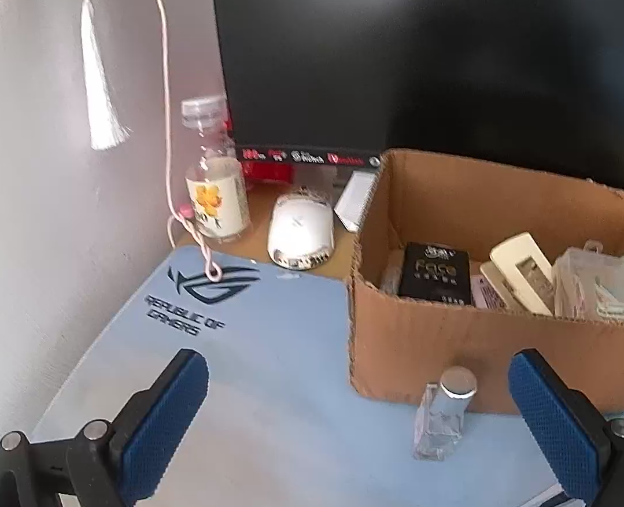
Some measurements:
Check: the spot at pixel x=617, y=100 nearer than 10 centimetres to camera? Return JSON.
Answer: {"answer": false}
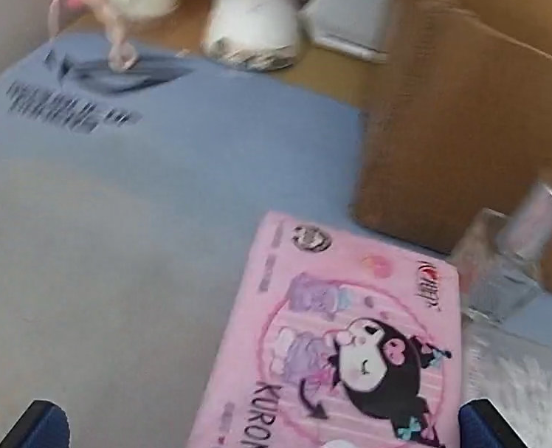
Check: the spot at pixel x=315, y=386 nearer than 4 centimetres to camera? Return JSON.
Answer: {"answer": false}
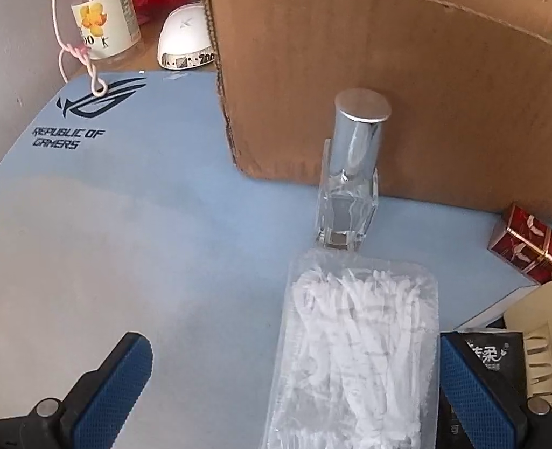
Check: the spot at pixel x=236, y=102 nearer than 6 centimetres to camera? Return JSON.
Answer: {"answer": false}
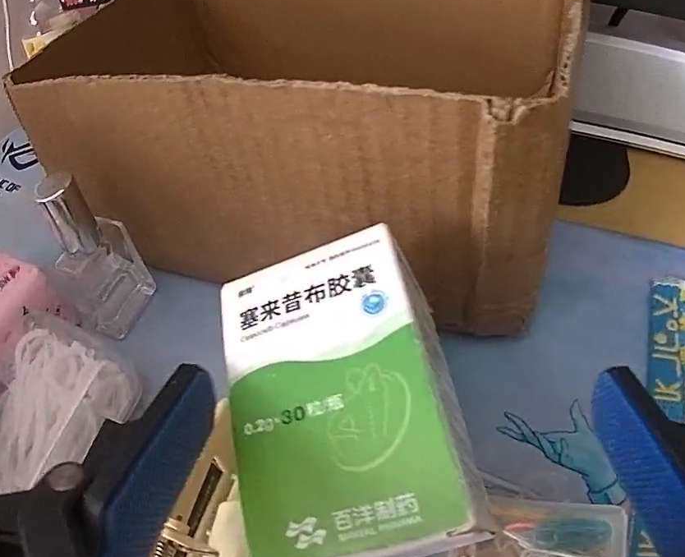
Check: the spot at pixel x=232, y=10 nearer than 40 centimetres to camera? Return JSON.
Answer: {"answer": true}
